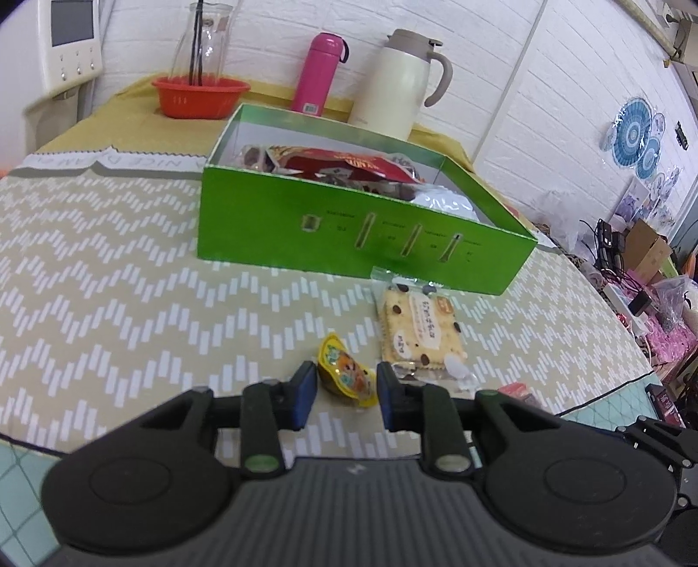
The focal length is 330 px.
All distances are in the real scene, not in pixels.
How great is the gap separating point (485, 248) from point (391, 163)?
13.1cm

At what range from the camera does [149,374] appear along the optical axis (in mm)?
133

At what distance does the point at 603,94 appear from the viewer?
0.694m

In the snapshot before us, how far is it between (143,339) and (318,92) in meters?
0.565

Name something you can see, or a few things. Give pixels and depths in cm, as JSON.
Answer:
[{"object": "small yellow snack", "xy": [347, 371], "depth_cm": 15.9}, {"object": "cracker packet", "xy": [417, 327], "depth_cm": 20.7}]

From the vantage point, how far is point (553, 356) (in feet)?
0.853

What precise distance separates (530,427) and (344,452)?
9.3 centimetres

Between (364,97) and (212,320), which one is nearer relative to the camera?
(212,320)

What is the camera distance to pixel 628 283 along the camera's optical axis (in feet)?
2.996

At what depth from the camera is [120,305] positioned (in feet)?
0.501

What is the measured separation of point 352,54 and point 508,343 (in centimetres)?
63.7

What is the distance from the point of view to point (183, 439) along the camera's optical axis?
6.1 cm

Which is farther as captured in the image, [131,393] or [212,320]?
[212,320]

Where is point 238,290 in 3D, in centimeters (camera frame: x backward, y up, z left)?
(-19.7, 0.0, 7.7)

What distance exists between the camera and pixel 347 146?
0.372m

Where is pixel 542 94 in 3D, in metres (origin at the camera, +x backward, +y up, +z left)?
(-0.686, 0.550, -0.513)

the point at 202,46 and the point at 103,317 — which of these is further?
the point at 202,46

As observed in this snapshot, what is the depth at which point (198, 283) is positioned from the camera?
18.9 centimetres
